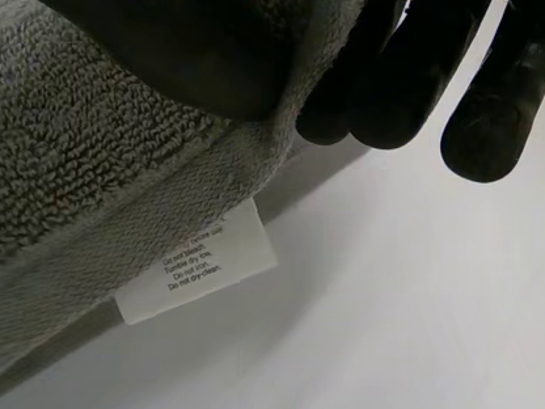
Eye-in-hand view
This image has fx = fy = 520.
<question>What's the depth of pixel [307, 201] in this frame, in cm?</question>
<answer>About 24.1 cm</answer>
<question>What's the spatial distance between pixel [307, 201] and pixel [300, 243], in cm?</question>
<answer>About 2.3 cm</answer>
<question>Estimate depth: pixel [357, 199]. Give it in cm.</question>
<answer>About 26.0 cm</answer>
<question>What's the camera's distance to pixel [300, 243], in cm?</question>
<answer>About 22.8 cm</answer>
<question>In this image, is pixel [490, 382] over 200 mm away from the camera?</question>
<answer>Yes</answer>
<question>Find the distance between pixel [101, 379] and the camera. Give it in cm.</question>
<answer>About 16.4 cm</answer>
